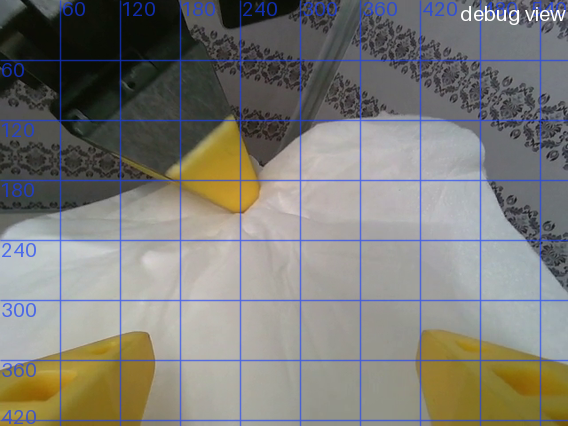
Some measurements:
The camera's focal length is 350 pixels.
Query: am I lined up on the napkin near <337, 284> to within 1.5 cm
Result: no
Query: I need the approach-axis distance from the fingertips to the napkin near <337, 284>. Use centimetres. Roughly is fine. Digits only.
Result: 5
